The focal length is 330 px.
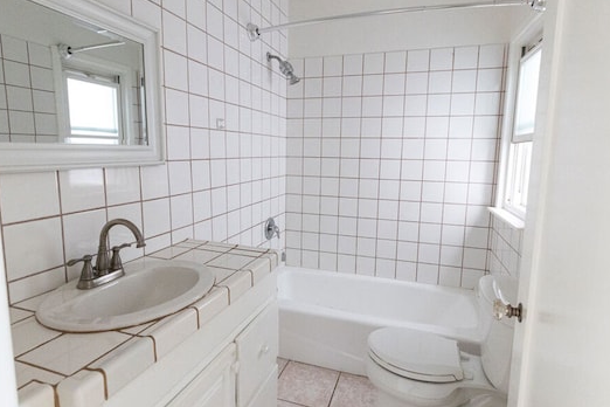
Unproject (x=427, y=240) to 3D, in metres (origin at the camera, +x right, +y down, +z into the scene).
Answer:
(0.85, 0.25, 2.32)

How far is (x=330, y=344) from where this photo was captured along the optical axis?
2.00 m

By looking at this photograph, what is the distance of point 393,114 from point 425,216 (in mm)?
747

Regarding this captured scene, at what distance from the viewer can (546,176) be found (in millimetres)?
732

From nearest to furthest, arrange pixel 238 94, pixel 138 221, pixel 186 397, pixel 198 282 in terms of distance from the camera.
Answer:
pixel 186 397 → pixel 198 282 → pixel 138 221 → pixel 238 94

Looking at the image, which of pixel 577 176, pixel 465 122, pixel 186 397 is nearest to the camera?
pixel 577 176

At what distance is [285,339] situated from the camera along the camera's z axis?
6.88ft

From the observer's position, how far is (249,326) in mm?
1129

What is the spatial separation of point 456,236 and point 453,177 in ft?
1.33

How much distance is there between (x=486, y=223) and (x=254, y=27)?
1892 millimetres

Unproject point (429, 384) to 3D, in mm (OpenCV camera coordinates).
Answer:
(487, 704, 1326)

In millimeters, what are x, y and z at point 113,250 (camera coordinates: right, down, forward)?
(-589, 144, 1028)

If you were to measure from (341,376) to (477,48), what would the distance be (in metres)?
2.15

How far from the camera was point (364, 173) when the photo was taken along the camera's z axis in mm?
2391

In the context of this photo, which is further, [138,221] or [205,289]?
[138,221]

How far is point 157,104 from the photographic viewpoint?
1.23 m

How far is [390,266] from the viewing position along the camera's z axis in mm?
2433

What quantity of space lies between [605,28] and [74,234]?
1.31 meters

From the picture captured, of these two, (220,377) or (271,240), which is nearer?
(220,377)

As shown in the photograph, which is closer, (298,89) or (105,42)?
(105,42)

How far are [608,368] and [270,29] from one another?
1.90 meters

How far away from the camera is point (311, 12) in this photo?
2.33 m

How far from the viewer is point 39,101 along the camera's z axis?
0.87 meters
